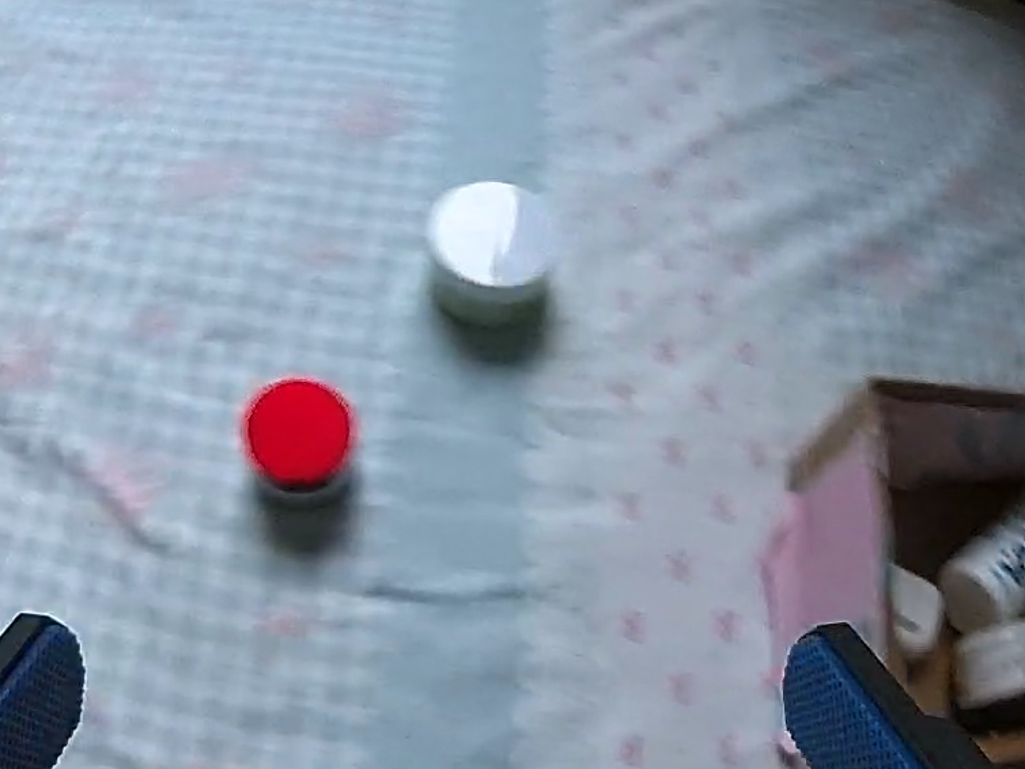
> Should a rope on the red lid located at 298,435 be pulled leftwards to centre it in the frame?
no
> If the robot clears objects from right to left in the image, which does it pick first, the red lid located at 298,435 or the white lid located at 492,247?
the white lid
